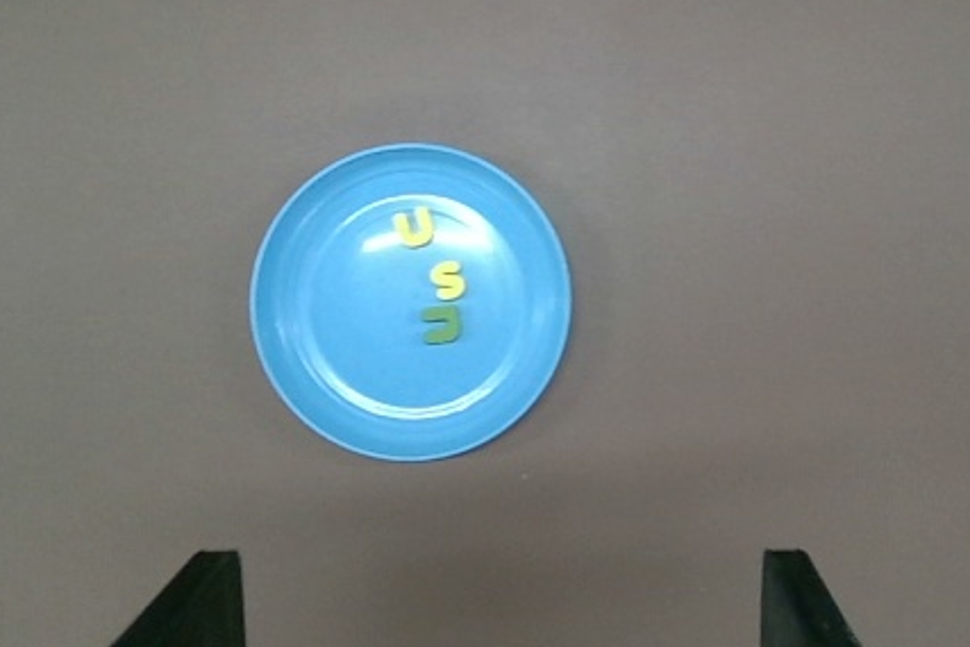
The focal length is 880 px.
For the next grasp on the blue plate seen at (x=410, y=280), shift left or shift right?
That's left.
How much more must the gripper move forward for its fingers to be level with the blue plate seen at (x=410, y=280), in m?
Still 0.404 m.
